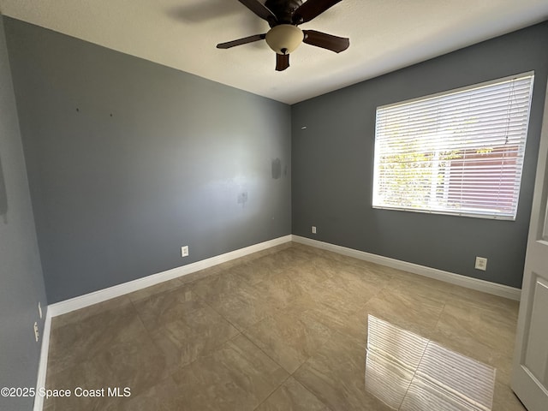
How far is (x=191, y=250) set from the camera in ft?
9.20

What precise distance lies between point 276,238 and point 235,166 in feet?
5.11

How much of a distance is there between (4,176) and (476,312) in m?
3.66

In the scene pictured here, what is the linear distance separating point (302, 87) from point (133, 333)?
3516mm

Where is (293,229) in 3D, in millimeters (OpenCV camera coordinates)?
(385, 470, 4168)

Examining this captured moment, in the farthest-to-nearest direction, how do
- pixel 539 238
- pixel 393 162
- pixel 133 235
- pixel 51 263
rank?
pixel 393 162, pixel 133 235, pixel 51 263, pixel 539 238

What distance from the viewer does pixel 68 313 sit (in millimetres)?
1965

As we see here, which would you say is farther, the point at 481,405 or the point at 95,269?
the point at 95,269

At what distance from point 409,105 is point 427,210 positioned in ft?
4.29

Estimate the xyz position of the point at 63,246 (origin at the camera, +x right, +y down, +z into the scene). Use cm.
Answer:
(-195, 38, 194)

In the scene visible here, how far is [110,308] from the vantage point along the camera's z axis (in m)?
2.04

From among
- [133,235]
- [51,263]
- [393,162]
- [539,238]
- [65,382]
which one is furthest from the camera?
[393,162]

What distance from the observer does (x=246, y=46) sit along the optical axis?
6.73 ft

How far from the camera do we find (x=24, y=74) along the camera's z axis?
1.72 meters

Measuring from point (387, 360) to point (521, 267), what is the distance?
1794 mm

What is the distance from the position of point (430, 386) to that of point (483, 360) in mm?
529

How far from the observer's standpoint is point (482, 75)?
208cm

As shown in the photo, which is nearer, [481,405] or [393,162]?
[481,405]

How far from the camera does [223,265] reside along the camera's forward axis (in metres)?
3.03

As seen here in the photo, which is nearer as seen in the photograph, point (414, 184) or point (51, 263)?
point (51, 263)

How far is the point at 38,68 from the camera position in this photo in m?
1.77

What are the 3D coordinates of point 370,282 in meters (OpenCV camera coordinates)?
(1.15, 0.92, 2.49)

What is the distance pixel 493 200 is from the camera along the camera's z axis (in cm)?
212
